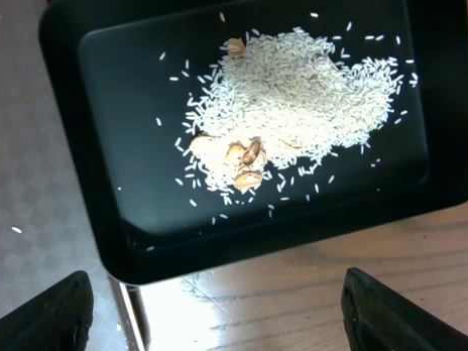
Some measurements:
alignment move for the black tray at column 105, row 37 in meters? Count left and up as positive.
0.077, 0.066
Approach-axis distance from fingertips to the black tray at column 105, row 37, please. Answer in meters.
0.181
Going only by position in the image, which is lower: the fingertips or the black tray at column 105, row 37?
the fingertips
